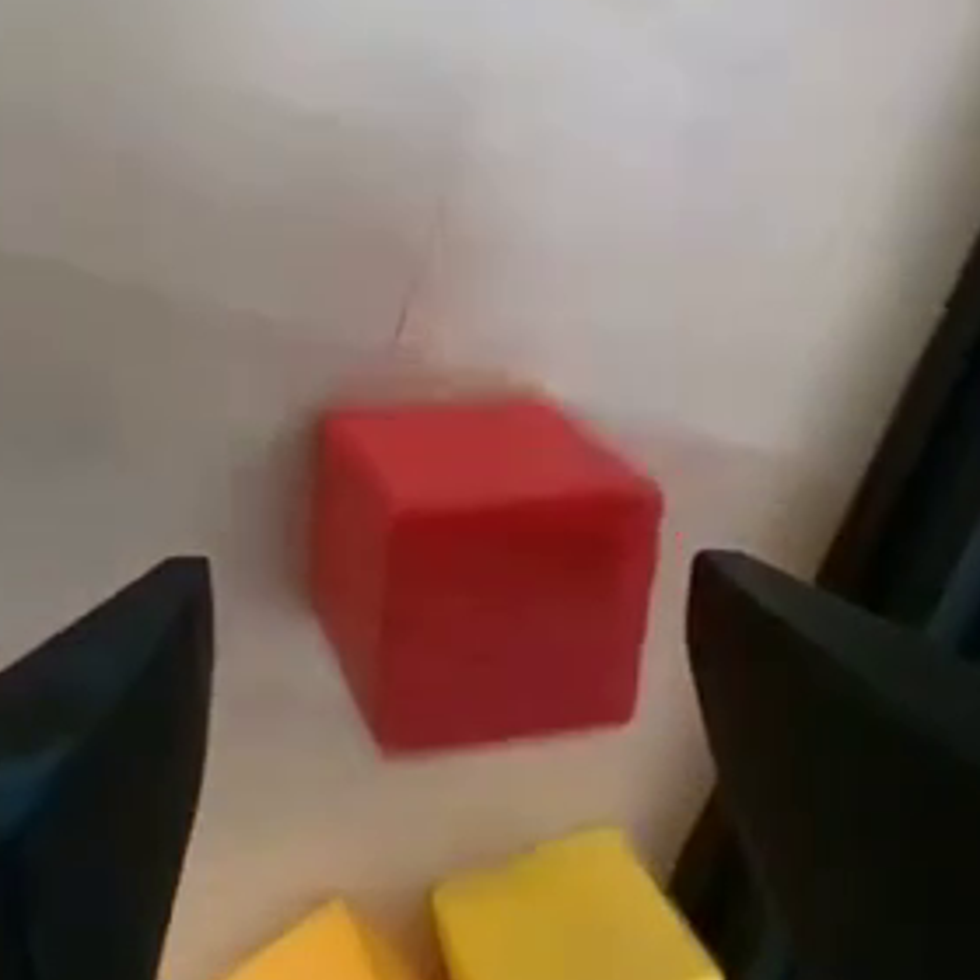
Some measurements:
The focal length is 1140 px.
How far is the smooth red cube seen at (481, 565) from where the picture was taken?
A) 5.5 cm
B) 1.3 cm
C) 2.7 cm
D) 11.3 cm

D) 11.3 cm

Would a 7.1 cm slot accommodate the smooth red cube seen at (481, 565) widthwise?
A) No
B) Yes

B) Yes

